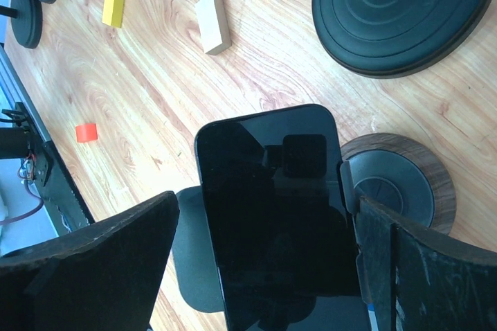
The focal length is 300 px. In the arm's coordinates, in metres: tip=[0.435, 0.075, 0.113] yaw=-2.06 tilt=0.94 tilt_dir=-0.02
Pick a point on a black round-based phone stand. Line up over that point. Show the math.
Black round-based phone stand: at (386, 37)
Spot straight below the gripper: (264, 200)
Offset right in the picture ≈ 0.040 m
Offset up in the picture ≈ 0.094 m
Picture right, in the arm's axes = (cos(yaw), sin(yaw)) = (cos(-2.06), sin(-2.06)) = (-0.470, -0.883)
Picture up, in the arm's axes = (-sin(yaw), cos(yaw)) = (0.883, -0.470)
Move = offset right · picture right + offset up · picture up = 0.040 · (-0.470, -0.883) + 0.094 · (0.883, -0.470) = (0.064, -0.080) m
New position = tip + move = (0.435, 0.075) + (0.064, -0.080) = (0.499, -0.005) m
Length of the move = √(0.064² + (-0.080)²) = 0.102 m
Lined up before moving (within 0.02 m)? 0.102 ≥ 0.02, so no
